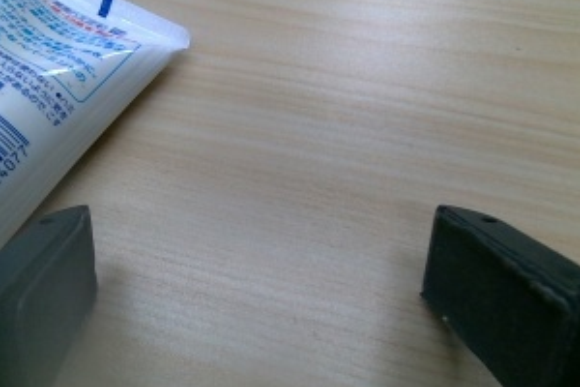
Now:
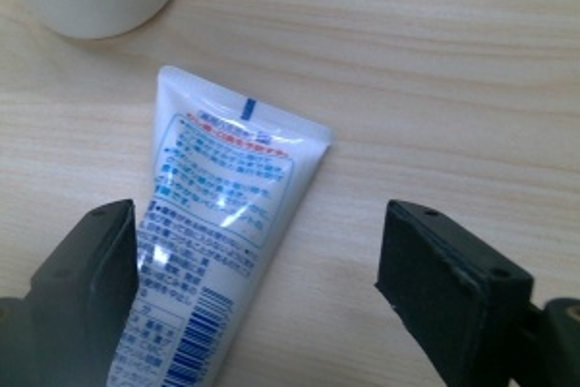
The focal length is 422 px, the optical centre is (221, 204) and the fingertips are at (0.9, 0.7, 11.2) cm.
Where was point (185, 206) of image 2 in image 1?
out of view
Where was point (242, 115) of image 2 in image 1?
[100, 11]
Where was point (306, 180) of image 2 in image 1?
[153, 71]
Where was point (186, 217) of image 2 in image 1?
out of view
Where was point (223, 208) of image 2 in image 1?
[42, 54]
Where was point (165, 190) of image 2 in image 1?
out of view
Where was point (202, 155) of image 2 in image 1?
[37, 19]
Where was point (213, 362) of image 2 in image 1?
out of view
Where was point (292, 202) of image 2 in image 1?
[133, 84]
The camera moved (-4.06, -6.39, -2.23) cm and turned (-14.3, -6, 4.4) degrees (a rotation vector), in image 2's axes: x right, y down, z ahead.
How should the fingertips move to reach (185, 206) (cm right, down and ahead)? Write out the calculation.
Match in image 1: out of view, so can't triangulate
Estimated depth ≈ 12.1 cm
Right of the camera = (x − centre x) × depth / focal length = (185 − 221) × 12.1 / 422 = -1.0 cm
Down from the camera = (y − centre y) × depth / focal length = (206 − 204) × 12.1 / 422 = 0.1 cm
Offset = (right, down, depth) − fingertips = (-1.0, 0.1, 12.1) − (0.9, 0.7, 11.2) = (-1.9, -0.6, 0.9) cm
Between the fingers? maybe
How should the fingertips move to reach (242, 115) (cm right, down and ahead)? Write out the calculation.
Match in image 1: (100, 11)
Lens distortion: small
Without the rotation = (100, 11) rotated by (14.3, 6, -4.4) degrees = (111, -117)
Shift in y = -117 − 115 = -232 px
Pixels from centre = -117 − 204 = -321 px
Depth = (focal length × move down − pixels from centre × move ahead) / shift = (422 × (-6.39) − (-321) × (-2.23)) / (-232) = (-2696.58 − 715.83) / (-232) = -3412.41 / (-232) = 14.7 cm
Right of the camera = (x − centre x) × depth / focal length = (242 − 221) × 14.7 / 422 = 0.7 cm
Down from the camera = (y − centre y) × depth / focal length = (115 − 204) × 14.7 / 422 = -3.1 cm
Offset = (right, down, depth) − fingertips = (0.7, -3.1, 14.7) − (0.9, 0.7, 11.2) = (-0.2, -3.8, 3.5) cm
Between the fingers? no
